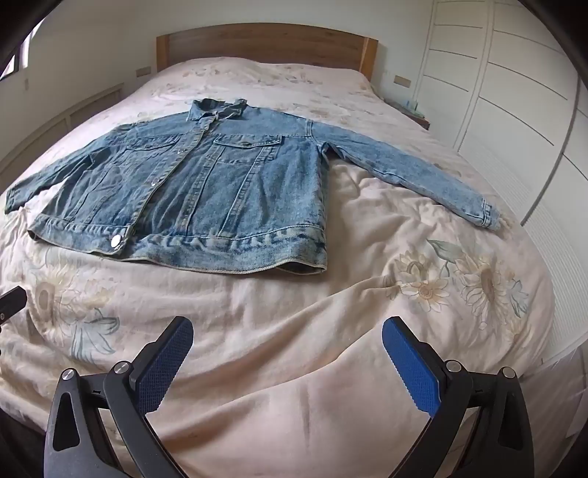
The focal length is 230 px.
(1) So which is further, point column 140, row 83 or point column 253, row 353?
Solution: point column 140, row 83
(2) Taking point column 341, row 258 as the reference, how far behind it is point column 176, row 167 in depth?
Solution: 7.0 centimetres
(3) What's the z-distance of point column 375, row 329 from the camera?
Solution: 18.6 centimetres
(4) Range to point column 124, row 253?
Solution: 20.6 centimetres
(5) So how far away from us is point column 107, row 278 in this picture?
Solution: 18.4 centimetres
